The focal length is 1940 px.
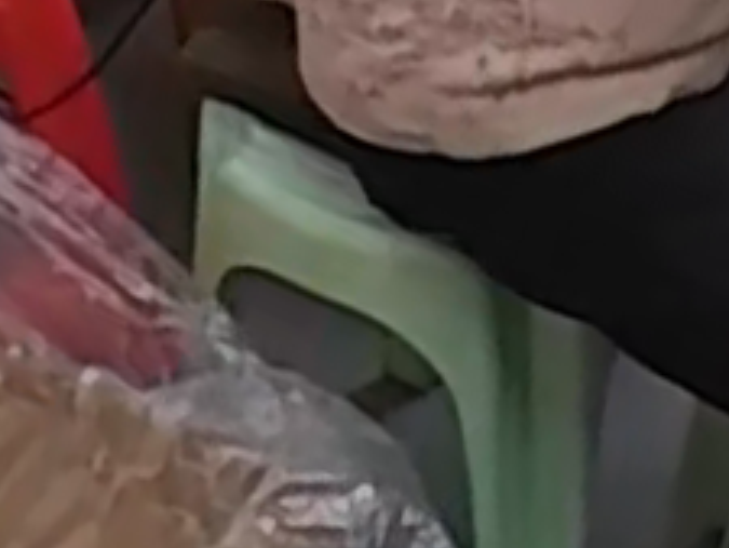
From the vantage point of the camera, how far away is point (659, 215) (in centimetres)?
95.7

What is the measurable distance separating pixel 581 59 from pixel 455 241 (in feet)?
0.471

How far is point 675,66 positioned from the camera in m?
0.962

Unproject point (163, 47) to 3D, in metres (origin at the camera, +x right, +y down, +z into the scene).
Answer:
(-0.161, -0.184, 1.622)

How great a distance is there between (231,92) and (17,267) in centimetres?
20.3

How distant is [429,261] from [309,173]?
11.4cm

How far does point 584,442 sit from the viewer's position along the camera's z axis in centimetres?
117.8

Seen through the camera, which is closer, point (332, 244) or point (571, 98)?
point (571, 98)

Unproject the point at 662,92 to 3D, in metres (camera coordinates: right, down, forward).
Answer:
(0.149, -0.092, 0.969)

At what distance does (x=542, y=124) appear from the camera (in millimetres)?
956

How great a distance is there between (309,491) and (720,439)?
594 mm

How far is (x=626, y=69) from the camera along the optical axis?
0.951 m

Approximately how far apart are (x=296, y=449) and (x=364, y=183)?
0.232 metres

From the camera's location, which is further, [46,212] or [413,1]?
[46,212]

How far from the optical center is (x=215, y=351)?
3.416 ft

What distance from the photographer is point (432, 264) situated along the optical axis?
3.505 ft

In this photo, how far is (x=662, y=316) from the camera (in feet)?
3.148

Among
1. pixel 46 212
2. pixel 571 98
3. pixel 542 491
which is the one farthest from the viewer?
pixel 542 491

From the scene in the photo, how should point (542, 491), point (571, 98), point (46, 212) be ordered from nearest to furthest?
point (571, 98) < point (46, 212) < point (542, 491)

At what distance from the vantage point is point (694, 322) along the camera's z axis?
94.7 cm

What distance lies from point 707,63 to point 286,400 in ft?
0.893

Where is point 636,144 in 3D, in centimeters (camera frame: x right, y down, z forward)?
(13.6, -6.5, 96.6)

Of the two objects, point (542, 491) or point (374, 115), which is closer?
point (374, 115)
